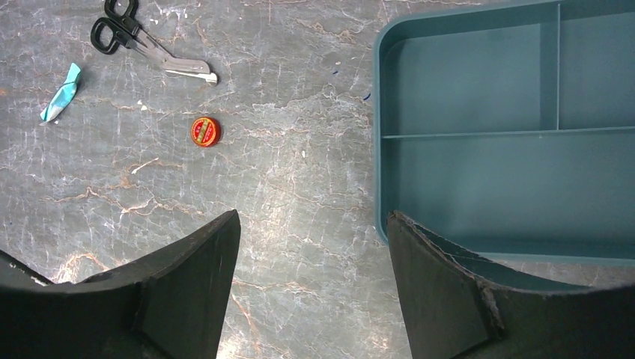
| the teal compartment tray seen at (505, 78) forward distance from tips along the gripper's pointing direction | 10.9 cm |
| the teal compartment tray offset from gripper (L/R) | 13.0 cm right |
